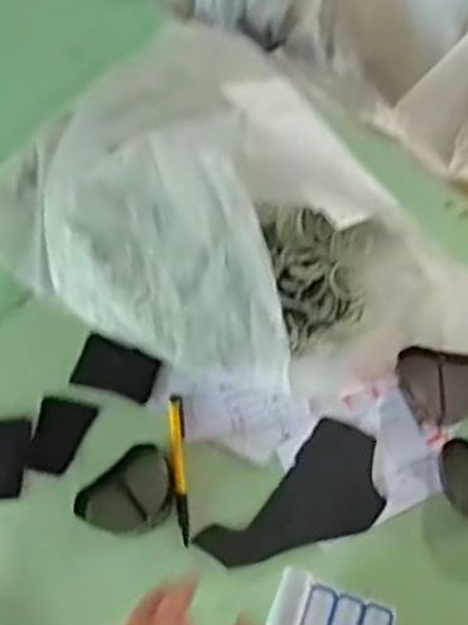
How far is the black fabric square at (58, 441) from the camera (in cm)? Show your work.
Edges: (71, 400), (51, 475)
Physical size parallel to the image plane ≈ 7.2 cm
Size in the image = √((71 − 51)² + (475 − 400)²) = 78 px
Focal length ≈ 750 px
Depth = focal length × physical size ÷ size in the image = 750 × 7.2 ÷ 78 = 69.2 cm
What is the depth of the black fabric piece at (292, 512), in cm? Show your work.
Edges: (229, 568), (372, 437)
Physical size parallel to the image plane ≈ 17.1 cm
Size in the image = √((372 − 229)² + (568 − 437)²) = 194 px
Depth = focal length × physical size ÷ size in the image = 750 × 17.1 ÷ 194 = 66.1 cm
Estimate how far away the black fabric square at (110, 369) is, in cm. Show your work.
Edges: (79, 357), (154, 385)
Physical size parallel to the image plane ≈ 7.7 cm
Size in the image = √((154 − 79)² + (385 − 357)²) = 80 px
Depth = focal length × physical size ÷ size in the image = 750 × 7.7 ÷ 80 = 72.2 cm
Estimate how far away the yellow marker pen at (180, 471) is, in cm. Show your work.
Edges: (175, 395), (184, 545)
Physical size parallel to the image plane ≈ 13.5 cm
Size in the image = √((184 − 175)² + (545 − 395)²) = 150 px
Depth = focal length × physical size ÷ size in the image = 750 × 13.5 ÷ 150 = 67.5 cm
